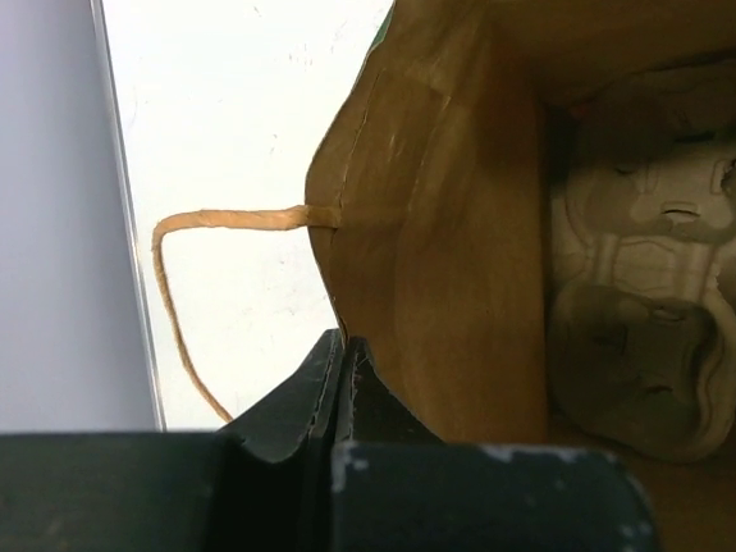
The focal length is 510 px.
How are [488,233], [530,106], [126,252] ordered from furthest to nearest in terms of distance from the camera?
[126,252] → [530,106] → [488,233]

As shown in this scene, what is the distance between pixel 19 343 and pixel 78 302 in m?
0.074

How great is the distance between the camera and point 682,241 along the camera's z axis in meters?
0.271

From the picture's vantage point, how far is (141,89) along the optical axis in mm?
527

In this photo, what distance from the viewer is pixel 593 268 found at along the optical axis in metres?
0.299

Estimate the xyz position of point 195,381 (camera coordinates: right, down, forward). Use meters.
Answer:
(-0.182, 0.110, 0.524)

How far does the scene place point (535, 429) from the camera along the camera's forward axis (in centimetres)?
29.3

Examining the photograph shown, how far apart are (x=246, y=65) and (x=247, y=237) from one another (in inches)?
6.28

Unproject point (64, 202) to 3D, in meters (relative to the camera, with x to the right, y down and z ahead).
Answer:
(-0.329, -0.079, 0.539)

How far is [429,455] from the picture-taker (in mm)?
33

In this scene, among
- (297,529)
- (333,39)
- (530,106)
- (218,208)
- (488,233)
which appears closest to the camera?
(297,529)

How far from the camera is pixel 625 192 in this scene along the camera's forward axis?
0.290m

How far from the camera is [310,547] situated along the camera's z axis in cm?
6.2

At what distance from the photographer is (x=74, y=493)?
3.1 centimetres

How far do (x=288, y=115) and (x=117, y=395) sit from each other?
372 mm

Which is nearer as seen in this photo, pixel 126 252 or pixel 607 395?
pixel 607 395

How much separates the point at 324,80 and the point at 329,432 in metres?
0.408

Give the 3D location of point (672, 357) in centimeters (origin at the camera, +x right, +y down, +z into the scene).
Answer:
(16.8, 4.5, 27.6)

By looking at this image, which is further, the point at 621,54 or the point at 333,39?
the point at 333,39

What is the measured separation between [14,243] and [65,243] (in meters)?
0.053

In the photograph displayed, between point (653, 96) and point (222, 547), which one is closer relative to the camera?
point (222, 547)

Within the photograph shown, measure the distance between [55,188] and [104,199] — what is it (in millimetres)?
57

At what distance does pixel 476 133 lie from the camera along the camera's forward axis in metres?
0.221
